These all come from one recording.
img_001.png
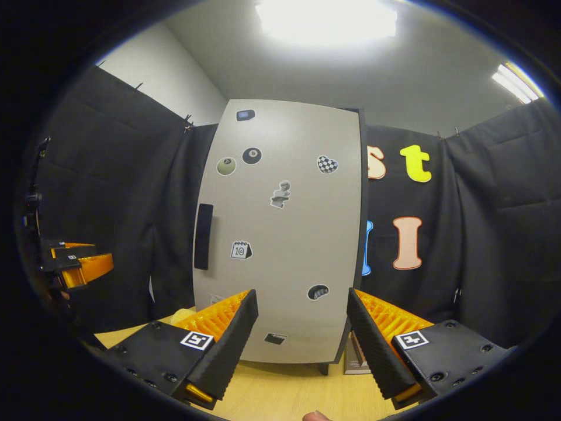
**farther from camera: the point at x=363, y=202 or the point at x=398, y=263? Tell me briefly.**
The point at x=398, y=263 sits farther back.

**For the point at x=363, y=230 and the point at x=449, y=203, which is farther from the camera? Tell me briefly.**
I'd go with the point at x=449, y=203.

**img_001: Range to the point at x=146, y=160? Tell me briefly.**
It's about 0.777 metres away.

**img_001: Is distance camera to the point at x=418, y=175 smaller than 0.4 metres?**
no

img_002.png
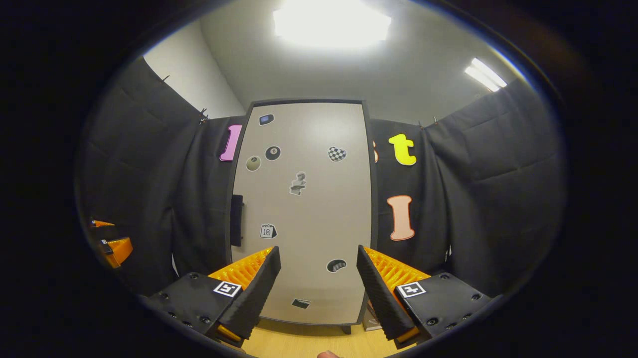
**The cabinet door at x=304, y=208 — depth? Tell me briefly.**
Roughly 0.381 metres from the viewpoint.

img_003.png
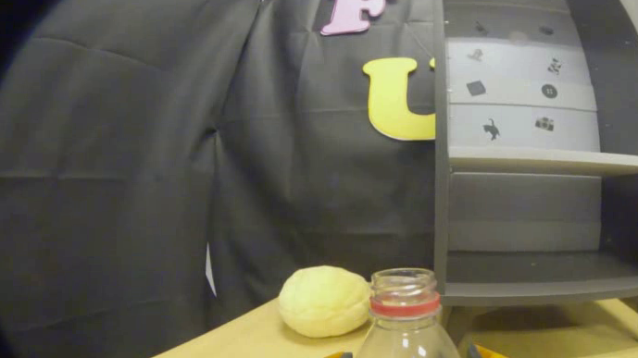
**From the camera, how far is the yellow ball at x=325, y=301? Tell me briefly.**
Roughly 0.482 metres.

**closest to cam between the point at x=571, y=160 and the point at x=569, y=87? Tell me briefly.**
The point at x=571, y=160.

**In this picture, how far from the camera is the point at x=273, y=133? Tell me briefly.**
The point at x=273, y=133 sits about 0.905 metres away.

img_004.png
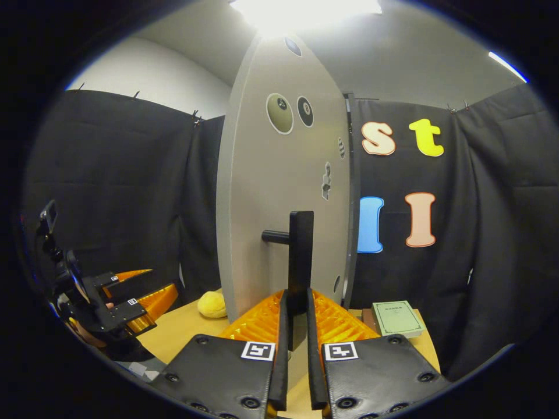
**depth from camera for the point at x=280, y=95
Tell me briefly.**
I'd estimate 0.163 metres.

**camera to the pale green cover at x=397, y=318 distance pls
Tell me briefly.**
The camera is 0.464 metres from the pale green cover at x=397, y=318.

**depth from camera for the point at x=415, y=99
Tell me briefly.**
Around 0.741 metres.

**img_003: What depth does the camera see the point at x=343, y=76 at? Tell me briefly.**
Depth: 0.870 metres.

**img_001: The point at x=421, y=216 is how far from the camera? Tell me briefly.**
I'd estimate 0.769 metres.

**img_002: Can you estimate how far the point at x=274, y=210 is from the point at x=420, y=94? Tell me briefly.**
About 2.552 metres apart.

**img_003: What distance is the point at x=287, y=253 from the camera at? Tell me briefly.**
The depth is 0.922 metres.

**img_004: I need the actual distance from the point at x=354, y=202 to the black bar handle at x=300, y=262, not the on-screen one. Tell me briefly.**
Around 0.310 metres.

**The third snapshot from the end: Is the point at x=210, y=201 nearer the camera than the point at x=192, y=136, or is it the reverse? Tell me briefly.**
It's the point at x=210, y=201.

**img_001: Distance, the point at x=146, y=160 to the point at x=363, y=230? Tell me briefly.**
About 1.047 metres, straight-line.

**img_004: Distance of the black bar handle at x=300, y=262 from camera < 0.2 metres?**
yes

